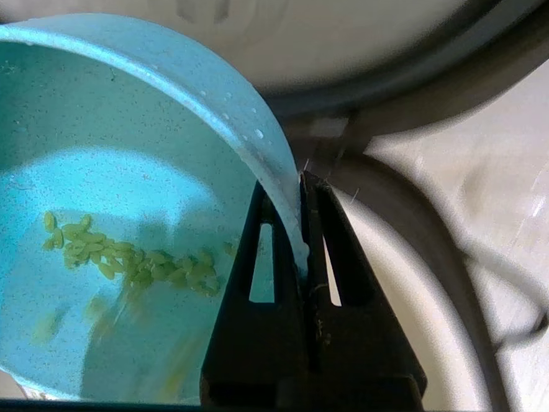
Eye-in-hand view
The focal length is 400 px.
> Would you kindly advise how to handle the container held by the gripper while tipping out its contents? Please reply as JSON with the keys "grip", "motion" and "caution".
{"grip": "keep a firm pinch on the rim", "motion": "tilt slowly and smoothly", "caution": "make sure the opening is over the target before tipping, so nothing spills"}
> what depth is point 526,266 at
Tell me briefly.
38.5 centimeters from the camera.
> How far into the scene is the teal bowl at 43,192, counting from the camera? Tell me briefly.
15.5 centimeters, roughly.
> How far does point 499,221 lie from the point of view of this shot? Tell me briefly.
Maybe 40.8 centimeters.
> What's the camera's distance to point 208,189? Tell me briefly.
Roughly 15.6 centimeters from the viewpoint.
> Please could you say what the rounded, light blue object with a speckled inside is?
A bowl
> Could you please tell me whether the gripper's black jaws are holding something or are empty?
Holding a rim
